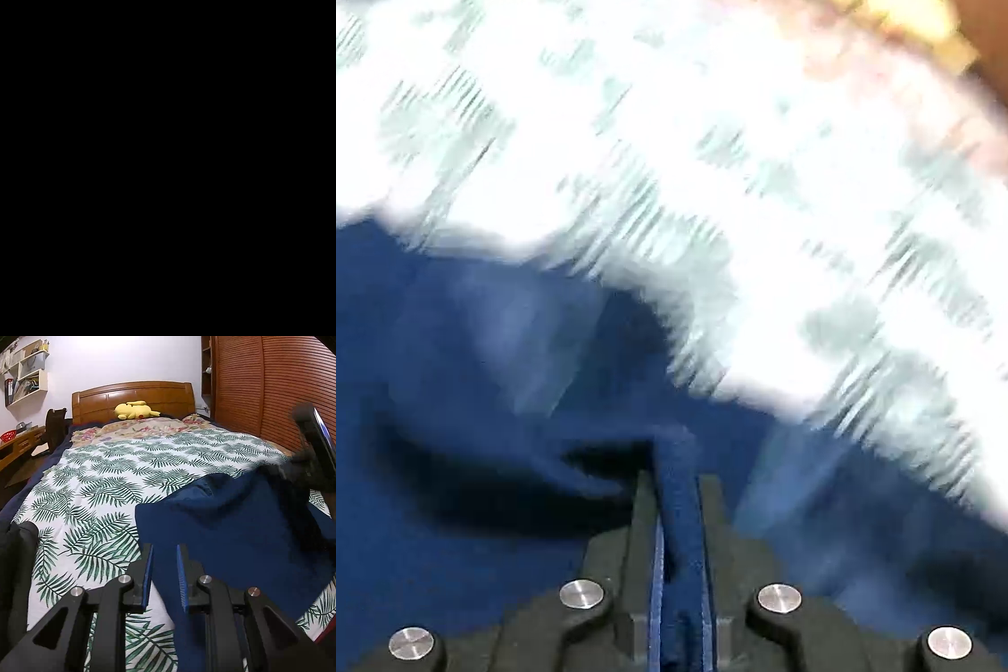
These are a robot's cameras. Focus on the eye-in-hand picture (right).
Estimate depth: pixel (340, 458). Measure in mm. 187
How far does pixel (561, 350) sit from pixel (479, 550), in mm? 100
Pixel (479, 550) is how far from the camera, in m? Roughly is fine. 0.18
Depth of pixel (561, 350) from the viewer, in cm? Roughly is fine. 25
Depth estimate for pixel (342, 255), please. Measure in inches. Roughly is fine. 10
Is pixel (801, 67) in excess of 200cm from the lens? No.
